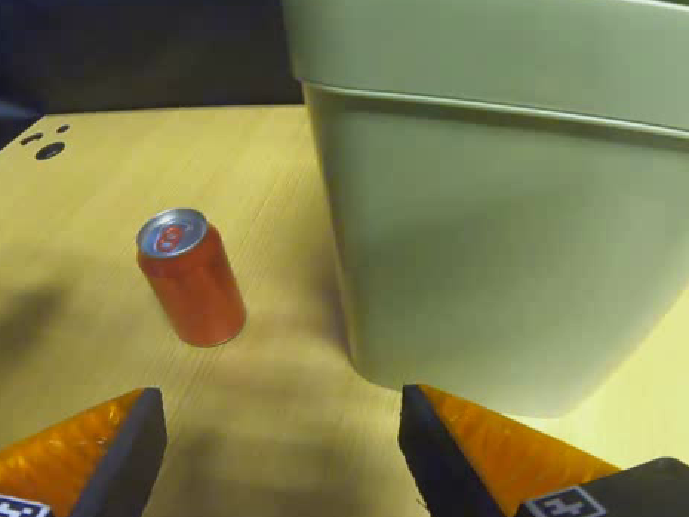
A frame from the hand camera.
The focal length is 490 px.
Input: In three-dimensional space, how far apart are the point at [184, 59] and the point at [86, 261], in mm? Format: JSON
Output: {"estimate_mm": 342}
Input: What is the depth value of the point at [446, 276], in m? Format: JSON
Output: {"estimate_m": 0.224}
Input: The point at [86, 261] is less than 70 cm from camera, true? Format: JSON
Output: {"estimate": true}
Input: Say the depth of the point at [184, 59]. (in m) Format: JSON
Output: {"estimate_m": 0.573}
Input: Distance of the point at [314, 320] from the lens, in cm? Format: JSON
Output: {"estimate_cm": 38.6}
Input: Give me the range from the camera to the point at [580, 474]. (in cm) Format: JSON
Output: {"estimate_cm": 9.4}
